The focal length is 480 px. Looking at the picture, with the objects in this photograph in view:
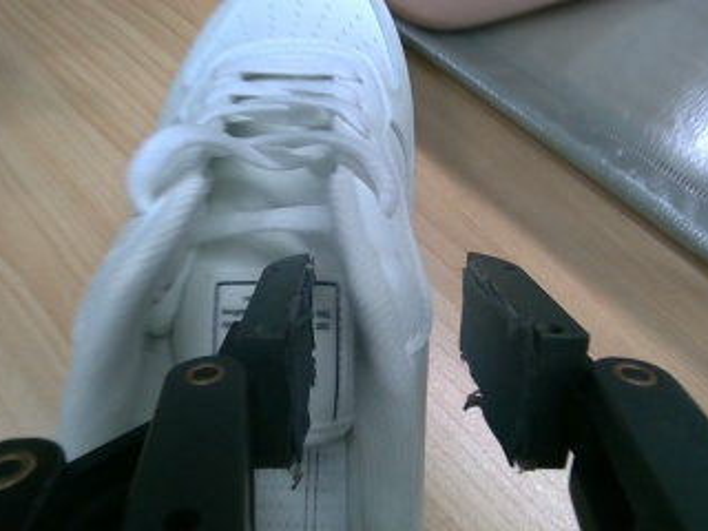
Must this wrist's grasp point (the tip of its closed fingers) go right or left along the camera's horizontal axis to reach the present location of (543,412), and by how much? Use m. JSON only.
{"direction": "right", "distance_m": 0.022}

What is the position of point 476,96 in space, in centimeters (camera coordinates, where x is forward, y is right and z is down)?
(23.8, 6.1, -8.4)

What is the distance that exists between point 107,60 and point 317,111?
16.5cm

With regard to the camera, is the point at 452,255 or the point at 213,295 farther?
the point at 452,255

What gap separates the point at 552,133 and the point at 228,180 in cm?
16.1

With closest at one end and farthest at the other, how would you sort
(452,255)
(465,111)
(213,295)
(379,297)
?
(379,297) < (213,295) < (452,255) < (465,111)

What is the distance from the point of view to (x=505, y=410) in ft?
0.267

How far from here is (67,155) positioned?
0.717 ft

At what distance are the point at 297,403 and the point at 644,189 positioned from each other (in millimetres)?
202

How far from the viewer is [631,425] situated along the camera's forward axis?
2.32 inches

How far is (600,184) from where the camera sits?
22.0cm

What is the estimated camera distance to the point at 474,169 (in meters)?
0.222

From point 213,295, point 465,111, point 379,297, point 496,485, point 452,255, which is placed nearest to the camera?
point 379,297

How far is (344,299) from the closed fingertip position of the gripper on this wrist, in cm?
1.6

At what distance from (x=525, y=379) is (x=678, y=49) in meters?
0.264

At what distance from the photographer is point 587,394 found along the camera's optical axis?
71 mm

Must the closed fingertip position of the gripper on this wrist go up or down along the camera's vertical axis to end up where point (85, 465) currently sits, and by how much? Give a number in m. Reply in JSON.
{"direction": "down", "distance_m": 0.019}

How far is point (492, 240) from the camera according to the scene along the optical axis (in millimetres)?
208

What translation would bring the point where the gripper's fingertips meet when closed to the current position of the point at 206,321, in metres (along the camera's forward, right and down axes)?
(0.008, -0.044, 0.008)

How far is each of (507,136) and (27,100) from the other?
0.234 m

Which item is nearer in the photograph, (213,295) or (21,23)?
(213,295)

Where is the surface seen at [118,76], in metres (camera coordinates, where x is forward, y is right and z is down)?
(0.238, -0.118, -0.095)

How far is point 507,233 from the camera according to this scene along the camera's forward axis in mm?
210

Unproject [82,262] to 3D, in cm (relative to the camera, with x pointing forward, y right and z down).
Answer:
(19.8, -11.3, -0.1)

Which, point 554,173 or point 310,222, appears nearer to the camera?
point 310,222

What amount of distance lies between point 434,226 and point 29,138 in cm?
19.2

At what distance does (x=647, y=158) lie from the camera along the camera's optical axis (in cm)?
22.4
